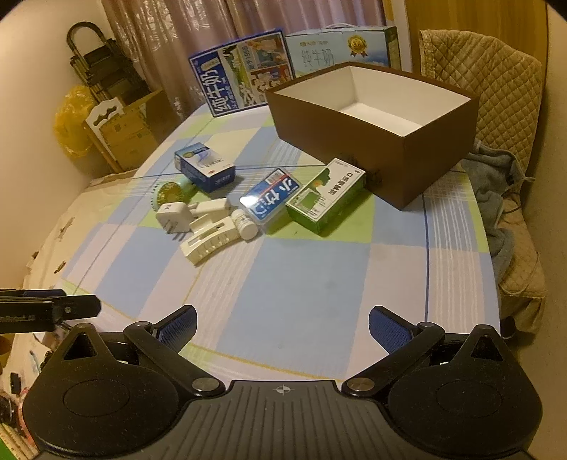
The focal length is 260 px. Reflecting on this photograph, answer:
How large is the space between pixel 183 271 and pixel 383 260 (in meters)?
0.277

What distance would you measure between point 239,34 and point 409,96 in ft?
4.389

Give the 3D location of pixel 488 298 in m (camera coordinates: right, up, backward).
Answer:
(0.233, -0.060, -0.231)

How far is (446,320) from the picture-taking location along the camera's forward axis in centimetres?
23.4

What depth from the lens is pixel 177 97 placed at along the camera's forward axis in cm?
171.8

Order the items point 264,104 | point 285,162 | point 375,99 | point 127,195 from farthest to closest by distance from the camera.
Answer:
point 264,104, point 127,195, point 375,99, point 285,162

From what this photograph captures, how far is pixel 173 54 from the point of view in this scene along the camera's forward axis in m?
1.410

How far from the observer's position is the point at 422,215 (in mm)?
330

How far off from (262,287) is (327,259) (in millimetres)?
88

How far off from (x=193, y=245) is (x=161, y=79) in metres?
1.956

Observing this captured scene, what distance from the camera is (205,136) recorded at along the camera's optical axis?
0.677 metres

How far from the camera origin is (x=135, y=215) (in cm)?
51.5

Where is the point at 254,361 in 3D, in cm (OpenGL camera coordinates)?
(-3.0, -12.4, -26.3)

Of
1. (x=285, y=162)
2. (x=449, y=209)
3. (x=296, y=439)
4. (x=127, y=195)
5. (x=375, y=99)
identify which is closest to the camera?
(x=296, y=439)

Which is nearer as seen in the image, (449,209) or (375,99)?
(449,209)

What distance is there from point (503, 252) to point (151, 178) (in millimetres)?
887

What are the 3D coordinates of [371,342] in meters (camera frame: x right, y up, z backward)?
(0.089, -0.099, -0.245)

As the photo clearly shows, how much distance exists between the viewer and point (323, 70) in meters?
0.501

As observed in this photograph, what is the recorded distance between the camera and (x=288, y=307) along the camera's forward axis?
0.973ft

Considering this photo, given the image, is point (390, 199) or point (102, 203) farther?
point (102, 203)

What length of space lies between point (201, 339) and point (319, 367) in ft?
0.470

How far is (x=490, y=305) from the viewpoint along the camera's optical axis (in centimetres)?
22.4

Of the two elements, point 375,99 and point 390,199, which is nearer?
point 390,199
